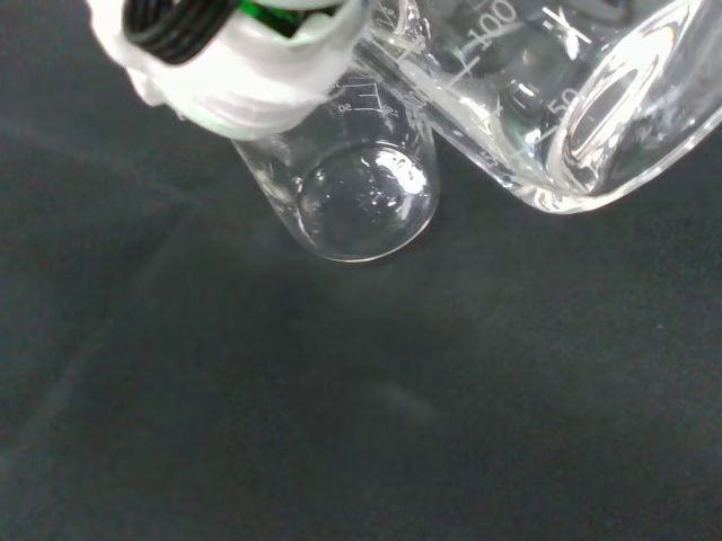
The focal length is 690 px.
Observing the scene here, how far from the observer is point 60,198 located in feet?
1.012

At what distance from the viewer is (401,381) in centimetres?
22.7

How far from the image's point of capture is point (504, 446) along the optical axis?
209 millimetres

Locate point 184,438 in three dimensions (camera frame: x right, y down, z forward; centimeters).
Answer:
(-6.1, 5.7, 23.5)

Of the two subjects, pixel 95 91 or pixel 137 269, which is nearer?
pixel 137 269

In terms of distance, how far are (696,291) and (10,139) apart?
1.013ft

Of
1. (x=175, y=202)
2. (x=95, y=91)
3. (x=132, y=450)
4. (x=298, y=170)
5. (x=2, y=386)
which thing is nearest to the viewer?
(x=298, y=170)

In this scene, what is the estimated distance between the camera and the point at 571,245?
0.782 feet

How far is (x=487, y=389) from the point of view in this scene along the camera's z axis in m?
0.219

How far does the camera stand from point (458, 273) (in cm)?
24.3

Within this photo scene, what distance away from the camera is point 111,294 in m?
0.274

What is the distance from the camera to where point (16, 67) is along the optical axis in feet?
1.205

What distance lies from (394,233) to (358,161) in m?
0.032

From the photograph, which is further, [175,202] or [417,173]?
[175,202]

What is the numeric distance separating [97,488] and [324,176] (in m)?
0.129

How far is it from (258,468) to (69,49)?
10.18 inches

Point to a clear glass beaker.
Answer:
[564, 102]

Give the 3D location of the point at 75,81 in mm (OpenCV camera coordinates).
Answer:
(-145, -95, 349)
